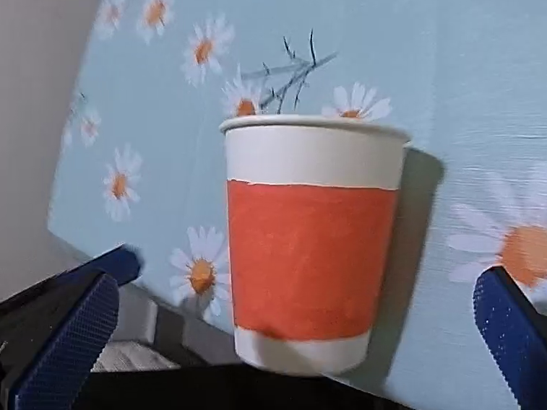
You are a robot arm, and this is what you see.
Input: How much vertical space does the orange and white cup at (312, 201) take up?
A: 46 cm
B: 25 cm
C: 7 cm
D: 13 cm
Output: C
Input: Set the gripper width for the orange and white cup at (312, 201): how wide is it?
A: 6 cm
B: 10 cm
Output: A
